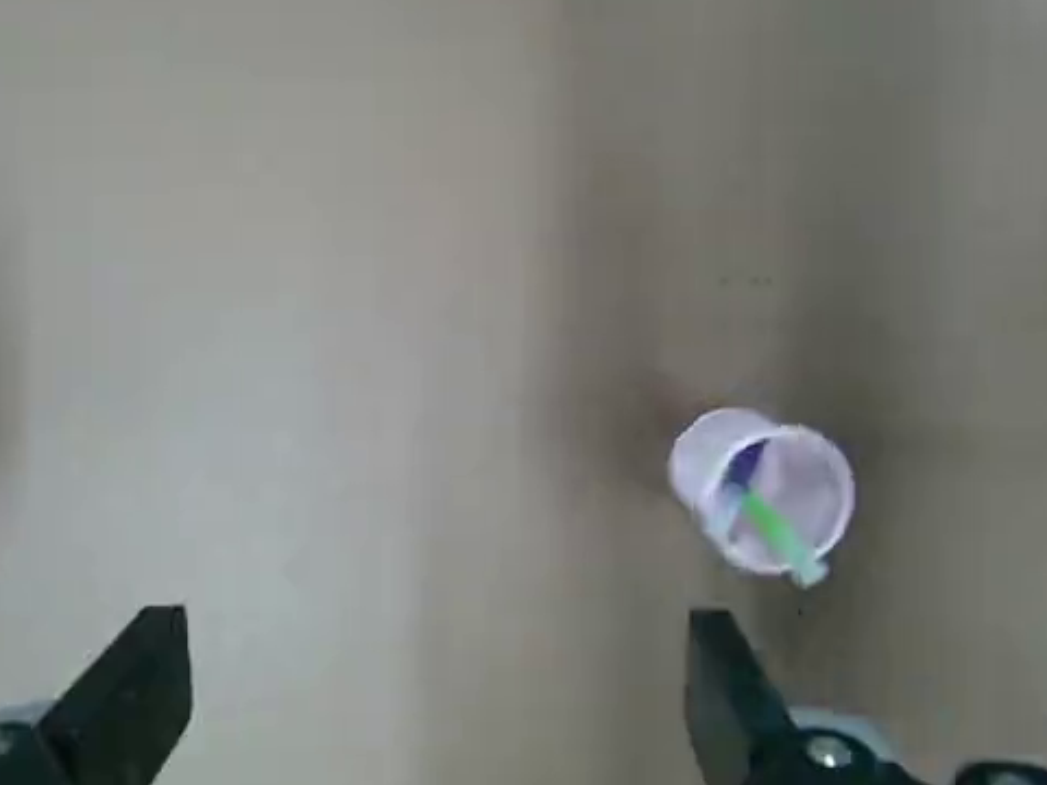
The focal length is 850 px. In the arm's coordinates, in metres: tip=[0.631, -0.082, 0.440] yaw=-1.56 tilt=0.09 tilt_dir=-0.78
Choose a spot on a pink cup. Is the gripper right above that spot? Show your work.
Pink cup: at (816, 480)
Going straight down, the gripper lands at: (448, 378)
Error right in the image ≈ 0.231 m
Error up in the image ≈ -0.059 m
Image right, in the arm's axes = (cos(yaw), sin(yaw)) = (cos(-1.56), sin(-1.56)) = (0.011, -1.000)
Image up, in the arm's axes = (-sin(yaw), cos(yaw)) = (1.000, 0.011)
Move = error right × image right + error up × image up = 0.231 × (0.011, -1.000) + (-0.059) × (1.000, 0.011) = (-0.056, -0.232) m
Goal = tip + move = (0.631, -0.082) + (-0.056, -0.232) = (0.575, -0.314) m
Distance to move = √((-0.056)² + (-0.232)²) = 0.239 m
Lined up (within 0.02 m)? 0.239 ≥ 0.02, so no
